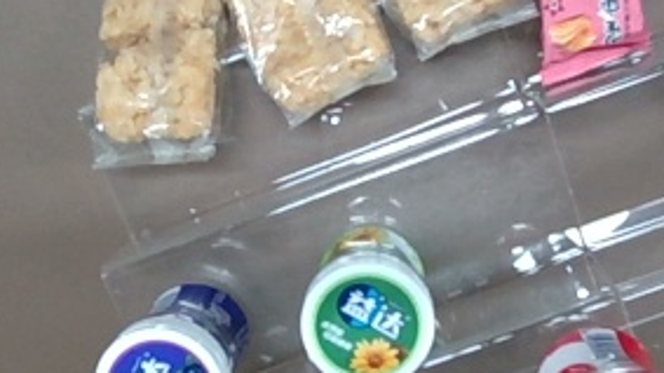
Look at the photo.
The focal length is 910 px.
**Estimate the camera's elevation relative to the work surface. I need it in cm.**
52.6

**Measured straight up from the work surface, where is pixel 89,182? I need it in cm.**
0.0

